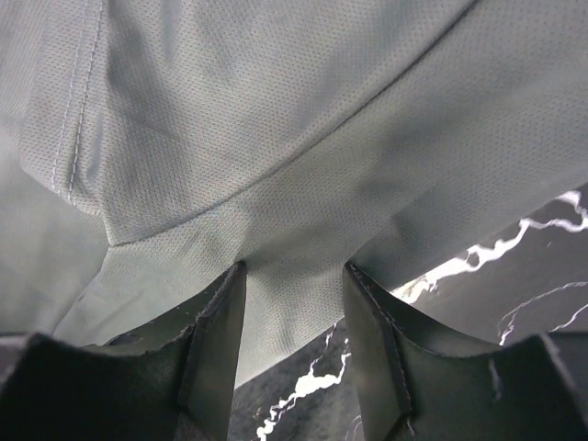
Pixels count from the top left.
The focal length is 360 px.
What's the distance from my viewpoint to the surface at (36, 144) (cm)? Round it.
14 centimetres
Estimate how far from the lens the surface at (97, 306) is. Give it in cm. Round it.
18 centimetres
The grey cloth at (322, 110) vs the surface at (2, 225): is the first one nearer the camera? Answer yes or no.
yes
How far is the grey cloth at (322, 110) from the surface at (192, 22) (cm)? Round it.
5 centimetres
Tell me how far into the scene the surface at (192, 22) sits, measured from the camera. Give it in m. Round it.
0.11 metres
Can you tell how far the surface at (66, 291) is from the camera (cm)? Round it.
19 centimetres
